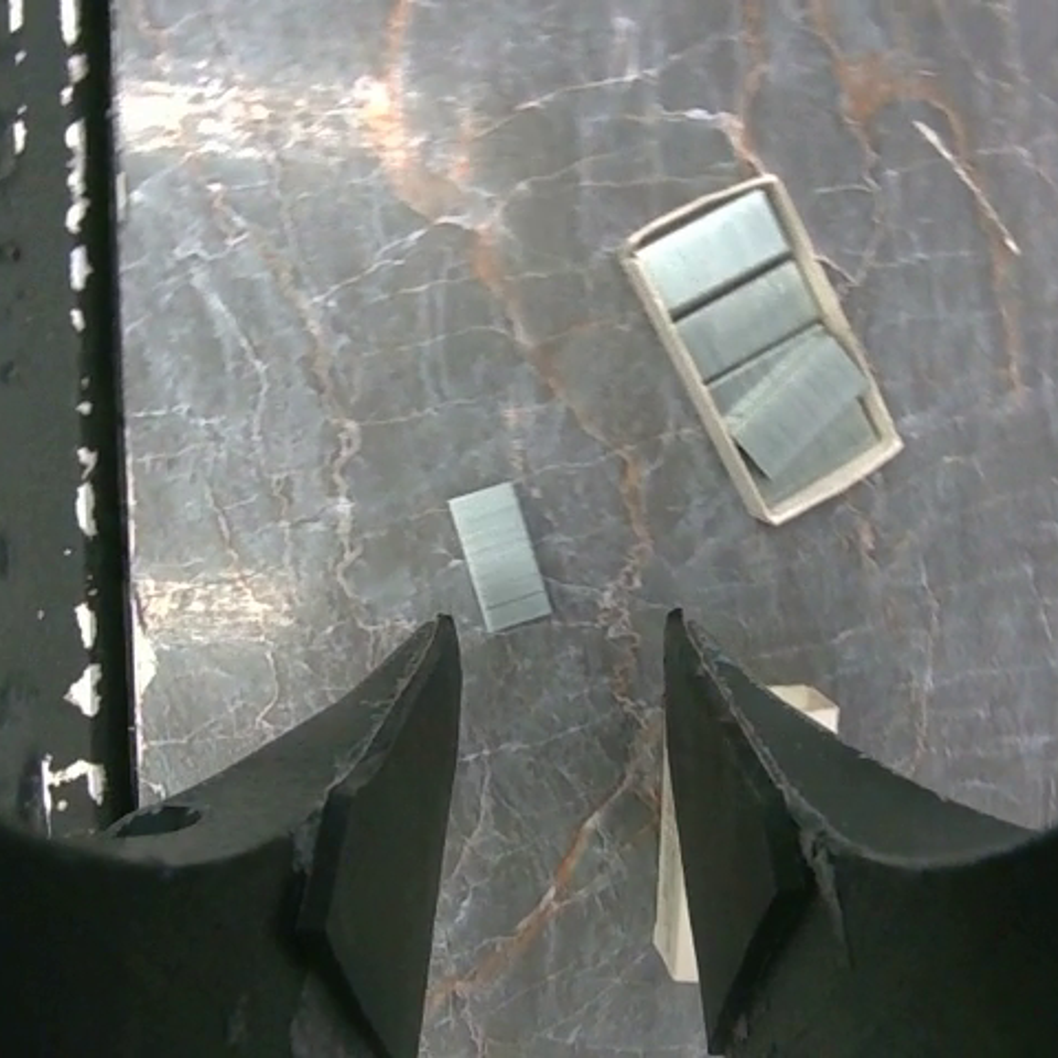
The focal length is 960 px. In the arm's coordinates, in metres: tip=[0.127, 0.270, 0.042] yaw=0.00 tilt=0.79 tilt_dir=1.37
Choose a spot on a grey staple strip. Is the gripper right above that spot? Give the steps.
Grey staple strip: pixel (488, 516)
Going straight down, the gripper lands at: (528, 601)
Error right in the picture ≈ -0.007 m
Error up in the picture ≈ 0.016 m
Picture right, in the arm's axes = (cos(yaw), sin(yaw)) = (cos(0.00), sin(0.00)) = (1.000, 0.000)
Picture up, in the arm's axes = (-sin(yaw), cos(yaw)) = (0.000, 1.000)
Move = error right × picture right + error up × picture up = -0.007 × (1.000, 0.000) + 0.016 × (0.000, 1.000) = (-0.007, 0.016) m
Goal = tip + move = (0.127, 0.270) + (-0.007, 0.016) = (0.120, 0.286) m
Length of the move = √((-0.007)² + 0.016²) = 0.017 m
Lined up (within 0.02 m)? 0.017 < 0.02, so yes
